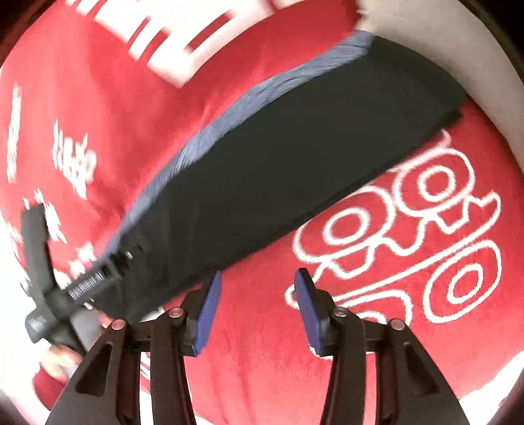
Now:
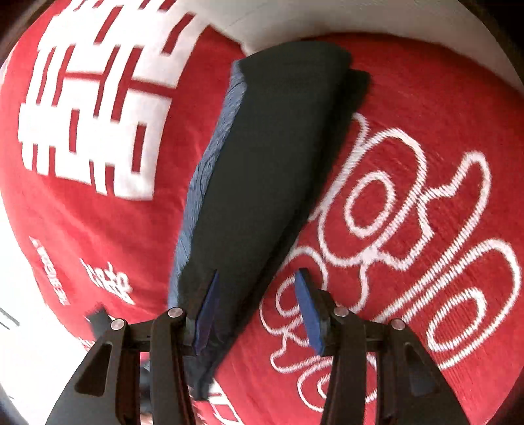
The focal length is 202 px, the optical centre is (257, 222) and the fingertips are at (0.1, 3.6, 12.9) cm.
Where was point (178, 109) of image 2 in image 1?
[271, 26]
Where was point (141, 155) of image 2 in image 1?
[204, 41]
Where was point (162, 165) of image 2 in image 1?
[216, 61]
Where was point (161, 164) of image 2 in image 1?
[215, 59]
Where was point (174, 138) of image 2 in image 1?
[246, 46]
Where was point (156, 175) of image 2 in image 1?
[203, 66]
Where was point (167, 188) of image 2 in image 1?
[203, 85]
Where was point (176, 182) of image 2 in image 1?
[217, 84]
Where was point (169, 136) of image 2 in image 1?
[243, 41]
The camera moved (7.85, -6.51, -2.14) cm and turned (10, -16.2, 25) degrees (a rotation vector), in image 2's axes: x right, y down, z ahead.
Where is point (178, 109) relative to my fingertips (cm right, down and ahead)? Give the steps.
Same point in image 1: (271, 26)
Lens distortion: too large to triangulate
Depth ≈ 24.8 cm
Right of the camera ≈ -11.6 cm
Down from the camera ≈ -16.9 cm
From the fingertips = (right, down, depth) - fingertips = (-11.6, -16.9, 24.8) - (0.1, 3.6, 12.9) = (-11.7, -20.5, 11.9) cm
Between the fingers? no
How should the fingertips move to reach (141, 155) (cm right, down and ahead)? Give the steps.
Same point in image 1: (204, 41)
Lens distortion: too large to triangulate
Depth ≈ 26.6 cm
Right of the camera ≈ -18.1 cm
Down from the camera ≈ -10.5 cm
From the fingertips = (right, down, depth) - fingertips = (-18.1, -10.5, 26.6) - (0.1, 3.6, 12.9) = (-18.2, -14.1, 13.7) cm
Between the fingers? no
